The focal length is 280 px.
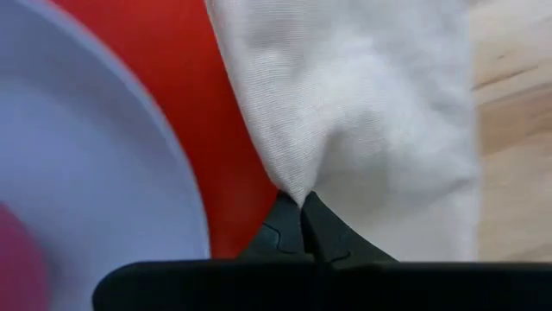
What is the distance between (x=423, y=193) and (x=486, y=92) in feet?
0.252

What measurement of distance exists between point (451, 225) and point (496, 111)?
0.079 metres

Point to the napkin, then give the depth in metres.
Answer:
(301, 183), 0.111 metres

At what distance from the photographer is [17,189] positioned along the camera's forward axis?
0.142 m

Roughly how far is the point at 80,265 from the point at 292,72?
15.6 centimetres

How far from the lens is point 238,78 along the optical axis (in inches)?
4.66

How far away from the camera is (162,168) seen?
14.6 cm

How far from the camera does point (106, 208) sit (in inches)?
5.92

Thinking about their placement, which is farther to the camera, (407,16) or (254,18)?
(407,16)

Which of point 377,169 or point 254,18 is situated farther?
point 377,169

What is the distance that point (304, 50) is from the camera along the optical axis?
13.6 centimetres

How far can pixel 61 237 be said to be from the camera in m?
0.150

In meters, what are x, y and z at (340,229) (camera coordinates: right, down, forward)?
(0.016, 0.019, 0.073)

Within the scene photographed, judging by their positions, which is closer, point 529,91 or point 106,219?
point 106,219

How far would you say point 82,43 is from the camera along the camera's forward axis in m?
0.128

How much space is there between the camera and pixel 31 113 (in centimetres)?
13.8

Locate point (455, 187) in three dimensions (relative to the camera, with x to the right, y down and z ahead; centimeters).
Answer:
(11.0, 1.8, 17.2)
